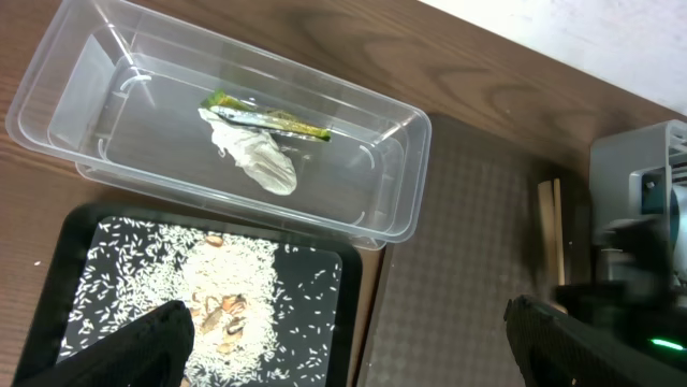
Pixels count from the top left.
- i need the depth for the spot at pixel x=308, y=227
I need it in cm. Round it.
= 38
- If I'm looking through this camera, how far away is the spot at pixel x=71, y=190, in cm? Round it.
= 33
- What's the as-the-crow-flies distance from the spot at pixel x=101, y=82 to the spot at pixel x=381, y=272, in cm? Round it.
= 35
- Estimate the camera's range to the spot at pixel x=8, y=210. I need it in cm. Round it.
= 31
